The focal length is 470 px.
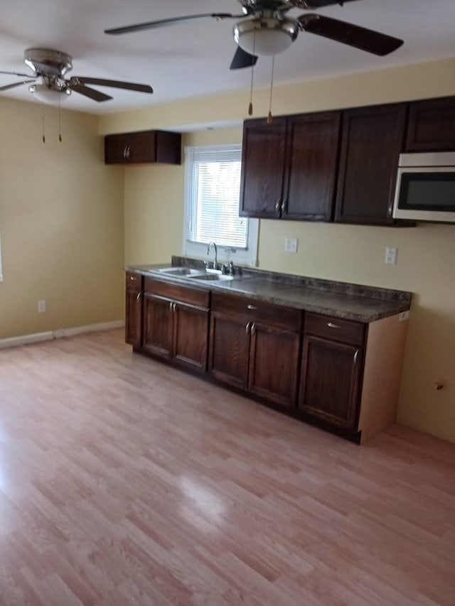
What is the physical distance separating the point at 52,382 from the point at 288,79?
9.95ft

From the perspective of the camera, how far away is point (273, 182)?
3.68 m

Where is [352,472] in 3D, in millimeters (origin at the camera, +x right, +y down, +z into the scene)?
(743, 1011, 2816)

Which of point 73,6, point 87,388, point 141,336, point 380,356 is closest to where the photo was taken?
point 73,6

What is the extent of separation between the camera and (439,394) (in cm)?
327

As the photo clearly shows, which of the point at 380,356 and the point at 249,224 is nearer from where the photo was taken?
the point at 380,356

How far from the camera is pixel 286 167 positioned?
141 inches

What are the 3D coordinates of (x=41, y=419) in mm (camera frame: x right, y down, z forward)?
(-1299, 814, 3305)

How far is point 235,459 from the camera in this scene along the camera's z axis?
2896 millimetres

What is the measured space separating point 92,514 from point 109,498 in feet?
0.47

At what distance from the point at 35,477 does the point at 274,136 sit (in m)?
2.84

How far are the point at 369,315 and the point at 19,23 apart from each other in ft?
8.37

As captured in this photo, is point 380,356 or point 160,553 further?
point 380,356

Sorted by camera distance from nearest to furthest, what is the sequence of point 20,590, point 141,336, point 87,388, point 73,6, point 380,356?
point 20,590 < point 73,6 < point 380,356 < point 87,388 < point 141,336

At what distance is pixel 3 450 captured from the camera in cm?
289

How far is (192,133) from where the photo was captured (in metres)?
4.76

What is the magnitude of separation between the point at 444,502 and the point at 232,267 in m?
2.55

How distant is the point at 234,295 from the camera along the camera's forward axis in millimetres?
3670

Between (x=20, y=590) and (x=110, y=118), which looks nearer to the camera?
(x=20, y=590)

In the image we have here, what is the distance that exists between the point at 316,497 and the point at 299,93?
8.99ft

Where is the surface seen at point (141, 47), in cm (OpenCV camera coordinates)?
(-51, -152, 281)

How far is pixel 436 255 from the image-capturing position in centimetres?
316

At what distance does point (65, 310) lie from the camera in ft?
17.5
